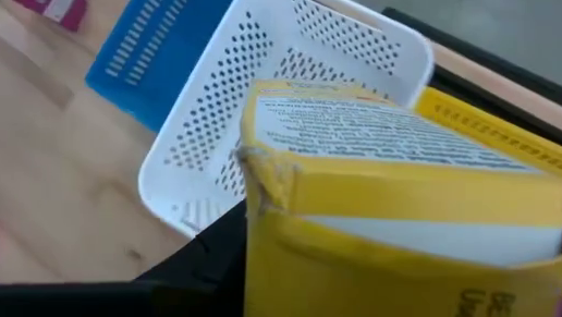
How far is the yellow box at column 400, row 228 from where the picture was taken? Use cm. It's roughly 4.9 cm from the lens.
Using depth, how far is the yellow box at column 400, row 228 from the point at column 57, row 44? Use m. About 0.472 m apart.
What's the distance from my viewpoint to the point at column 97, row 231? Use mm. Looks like 367 mm.
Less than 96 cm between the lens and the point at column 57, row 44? yes
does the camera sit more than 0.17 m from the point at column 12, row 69 yes
